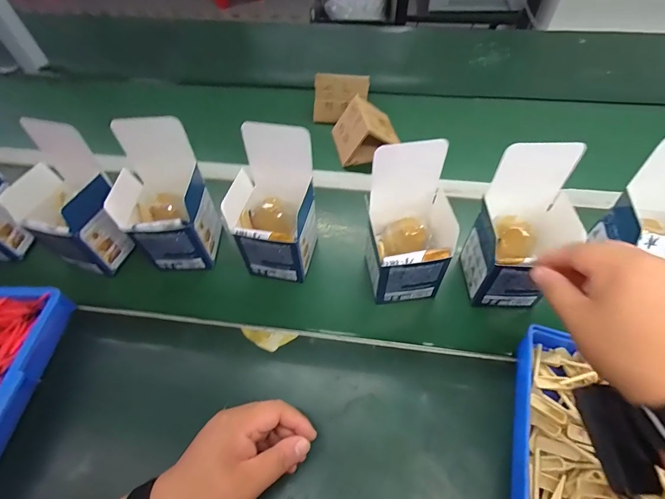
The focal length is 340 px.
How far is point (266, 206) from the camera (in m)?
0.379
